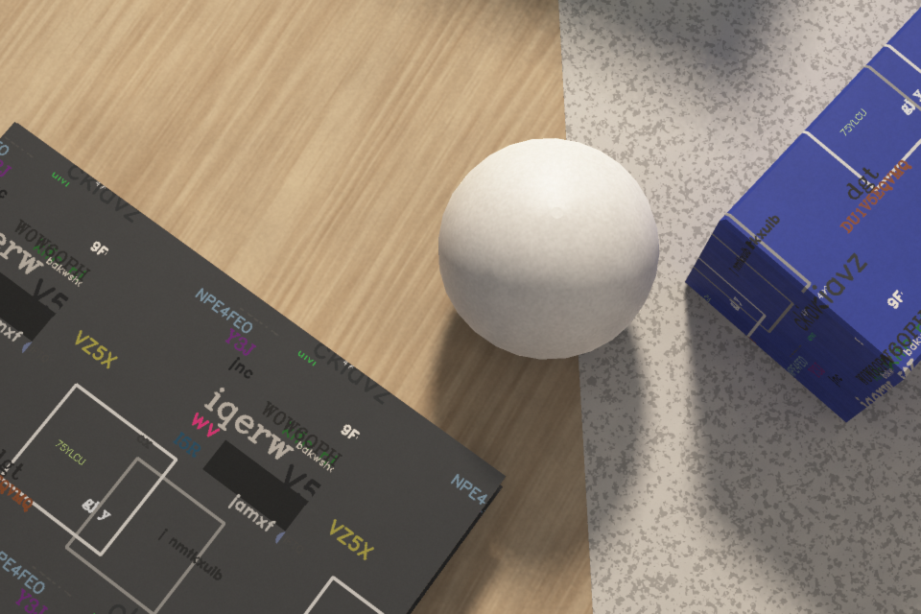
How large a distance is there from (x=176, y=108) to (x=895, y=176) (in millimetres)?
149

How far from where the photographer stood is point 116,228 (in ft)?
0.995

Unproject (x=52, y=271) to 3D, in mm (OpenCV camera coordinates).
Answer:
(-81, -7, 301)

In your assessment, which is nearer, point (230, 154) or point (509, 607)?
point (509, 607)

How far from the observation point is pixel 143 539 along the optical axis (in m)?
0.287

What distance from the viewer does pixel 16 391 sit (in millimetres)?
294

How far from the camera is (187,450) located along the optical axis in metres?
0.292

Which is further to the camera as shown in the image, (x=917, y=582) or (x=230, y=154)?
(x=230, y=154)

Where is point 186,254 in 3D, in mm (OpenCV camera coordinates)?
(-54, -10, 302)

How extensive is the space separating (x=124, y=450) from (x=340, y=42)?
0.101 m

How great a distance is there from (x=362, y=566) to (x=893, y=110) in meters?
0.131

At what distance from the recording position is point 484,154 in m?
0.324

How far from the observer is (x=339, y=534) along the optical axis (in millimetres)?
288

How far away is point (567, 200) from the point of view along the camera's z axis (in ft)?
0.905

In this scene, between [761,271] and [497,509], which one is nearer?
[761,271]

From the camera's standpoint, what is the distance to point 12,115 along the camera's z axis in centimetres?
32.4
